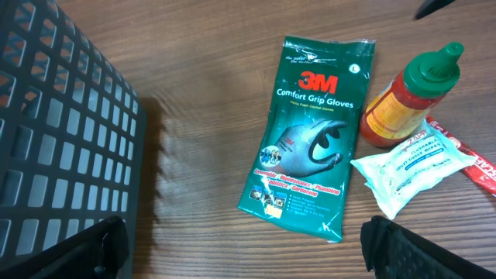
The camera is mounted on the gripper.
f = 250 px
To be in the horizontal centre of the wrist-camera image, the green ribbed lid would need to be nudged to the left.
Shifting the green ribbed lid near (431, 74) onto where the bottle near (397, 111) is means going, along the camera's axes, 3 millimetres to the left, 27 millimetres down and 46 millimetres forward.
